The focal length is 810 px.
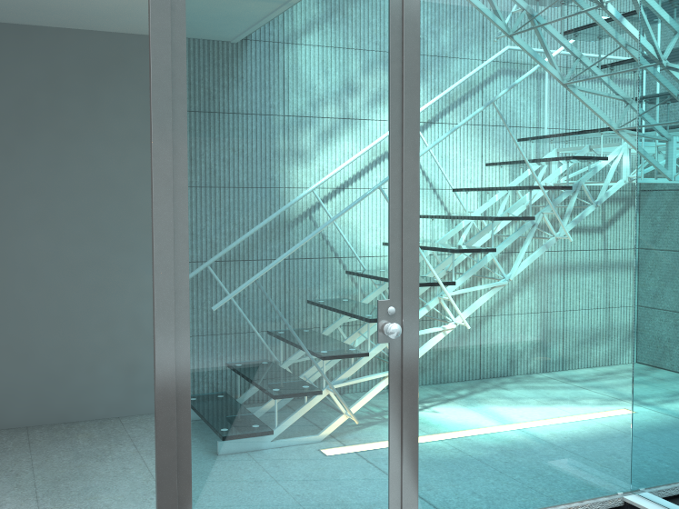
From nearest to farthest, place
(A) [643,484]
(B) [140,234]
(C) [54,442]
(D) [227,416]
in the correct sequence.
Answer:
(D) [227,416] < (A) [643,484] < (C) [54,442] < (B) [140,234]

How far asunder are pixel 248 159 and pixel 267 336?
1.79 feet

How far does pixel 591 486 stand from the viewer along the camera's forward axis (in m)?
3.02

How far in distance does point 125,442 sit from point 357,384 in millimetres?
1675

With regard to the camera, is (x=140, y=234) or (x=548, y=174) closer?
(x=548, y=174)

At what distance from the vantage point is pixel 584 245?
9.67ft

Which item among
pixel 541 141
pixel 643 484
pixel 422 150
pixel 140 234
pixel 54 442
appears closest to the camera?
pixel 422 150

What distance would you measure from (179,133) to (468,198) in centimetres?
100

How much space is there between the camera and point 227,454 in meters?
2.47

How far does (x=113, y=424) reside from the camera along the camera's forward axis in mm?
4136

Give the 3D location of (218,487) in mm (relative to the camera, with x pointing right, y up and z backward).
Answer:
(-366, -707, -2460)

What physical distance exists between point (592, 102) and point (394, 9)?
85 centimetres

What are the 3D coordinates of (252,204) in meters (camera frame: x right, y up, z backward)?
(-0.26, 0.15, -2.45)

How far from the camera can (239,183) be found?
2.43 metres

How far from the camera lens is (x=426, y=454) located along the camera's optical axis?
2.73 metres

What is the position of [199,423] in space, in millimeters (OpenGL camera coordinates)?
(-418, -504, -2427)

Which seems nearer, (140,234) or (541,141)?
(541,141)

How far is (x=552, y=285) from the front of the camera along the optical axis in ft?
9.51

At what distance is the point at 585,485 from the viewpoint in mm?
3012

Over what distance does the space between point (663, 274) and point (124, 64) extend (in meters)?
2.83

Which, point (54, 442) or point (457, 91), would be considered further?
point (54, 442)

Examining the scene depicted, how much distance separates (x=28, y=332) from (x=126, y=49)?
1.52 m

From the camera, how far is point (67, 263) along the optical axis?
414 centimetres
